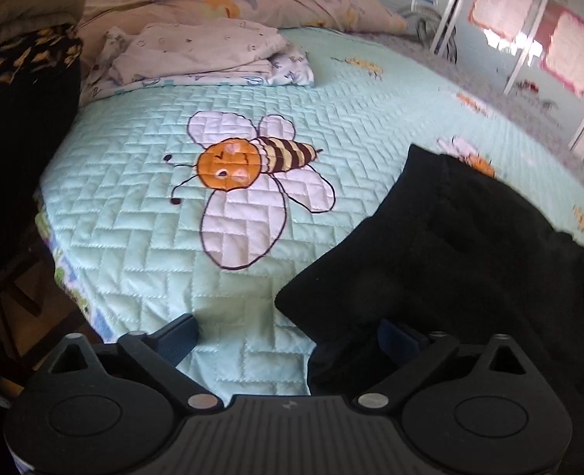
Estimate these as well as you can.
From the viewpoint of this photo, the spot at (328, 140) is twenty-nine centimetres away.
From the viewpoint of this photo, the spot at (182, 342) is twelve centimetres away.
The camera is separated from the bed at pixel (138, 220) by eighteen centimetres.
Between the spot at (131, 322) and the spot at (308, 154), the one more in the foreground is the spot at (131, 322).
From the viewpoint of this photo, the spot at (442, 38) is one hundred seventy-four centimetres away.
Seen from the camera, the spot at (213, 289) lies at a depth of sixteen centimetres.
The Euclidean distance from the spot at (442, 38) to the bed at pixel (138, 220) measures two hundred sixty-five centimetres.
